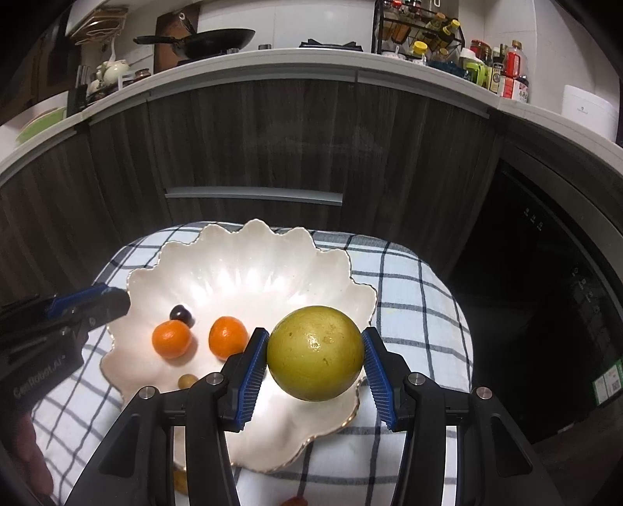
1. How wide is the yellow-green round fruit where the fingers would close on it? Tell me briefly.
In reality, the yellow-green round fruit is 1.7 in wide.
2. How far apart are the yellow-green round fruit located at (315, 352) and the checked cloth located at (408, 280) in real space, point to point? Reply in plain English.
Straight-line distance, the yellow-green round fruit to the checked cloth: 10.8 in.
